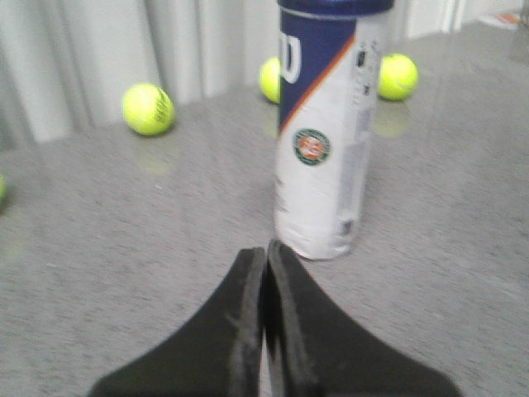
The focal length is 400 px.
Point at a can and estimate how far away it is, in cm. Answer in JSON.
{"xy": [331, 39], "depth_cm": 24.4}
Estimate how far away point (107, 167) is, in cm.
49.6
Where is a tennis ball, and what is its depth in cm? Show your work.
Location: (147, 107)
Edges: (144, 83), (152, 135)
Apparent size = √((152 − 144)² + (135 − 83)²) = 53 px
True size ≈ 6.9 cm
Distance = focal length × true size ÷ apparent size = 400 × 6.9 ÷ 53 = 52.1 cm
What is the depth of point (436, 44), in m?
0.88
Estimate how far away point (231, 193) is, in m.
0.44
